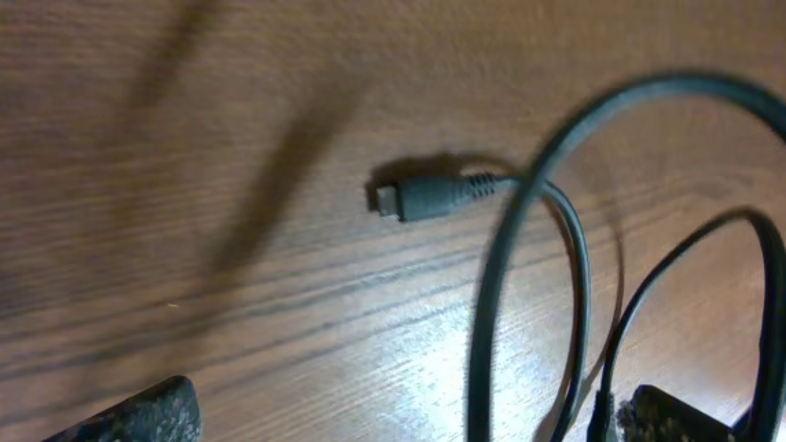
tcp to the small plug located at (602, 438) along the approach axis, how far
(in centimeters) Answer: 10.7 cm
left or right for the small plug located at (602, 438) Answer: Right
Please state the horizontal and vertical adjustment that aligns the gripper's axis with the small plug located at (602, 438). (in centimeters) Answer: 10.3 cm right; 13.4 cm down
